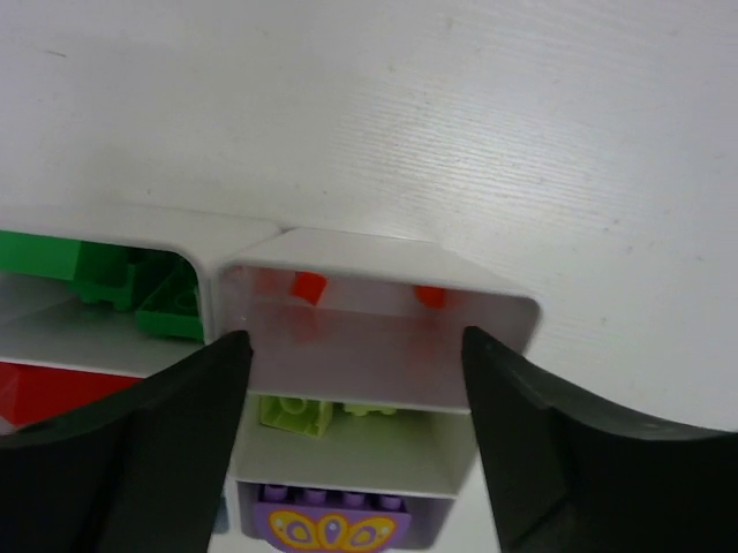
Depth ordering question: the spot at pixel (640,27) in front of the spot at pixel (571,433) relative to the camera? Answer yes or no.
no
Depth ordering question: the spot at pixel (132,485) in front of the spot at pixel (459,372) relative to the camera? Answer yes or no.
yes
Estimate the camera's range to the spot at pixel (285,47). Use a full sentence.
In camera coordinates, the spot at pixel (285,47) has a depth of 0.240 m.
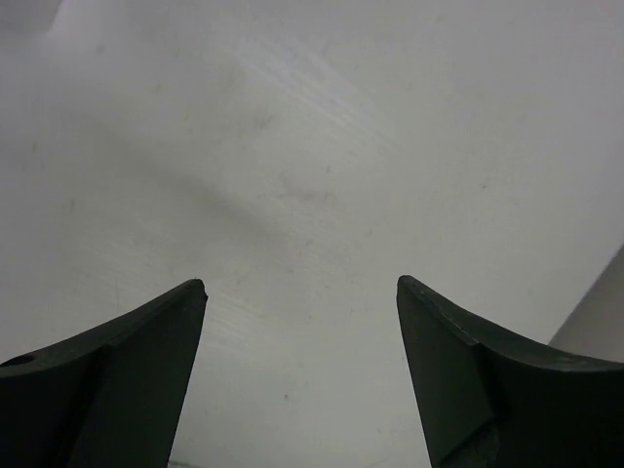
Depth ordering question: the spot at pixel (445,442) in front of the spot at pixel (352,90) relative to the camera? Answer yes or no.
yes
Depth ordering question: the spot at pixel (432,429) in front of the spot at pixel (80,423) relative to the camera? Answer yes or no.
no
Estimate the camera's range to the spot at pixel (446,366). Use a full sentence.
In camera coordinates, the spot at pixel (446,366) has a depth of 0.095 m.
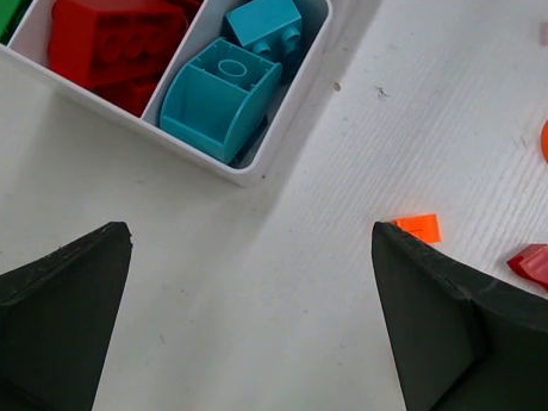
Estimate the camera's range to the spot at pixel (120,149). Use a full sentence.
In camera coordinates, the spot at pixel (120,149) has a depth of 0.277 m.
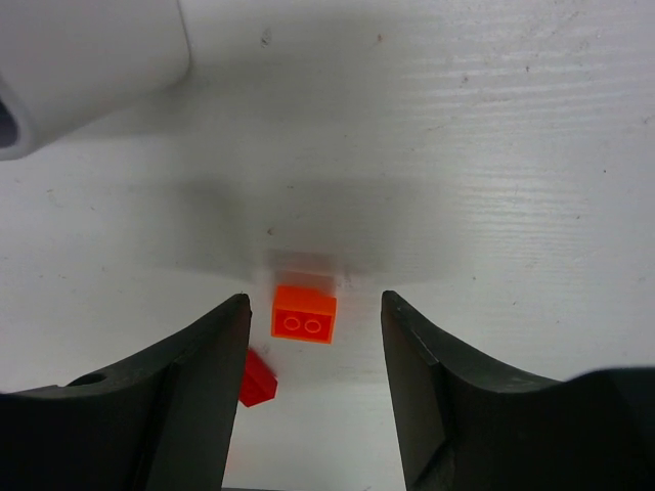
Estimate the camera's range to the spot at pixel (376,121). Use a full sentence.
In camera coordinates, the spot at pixel (376,121) has a depth of 0.127 m.
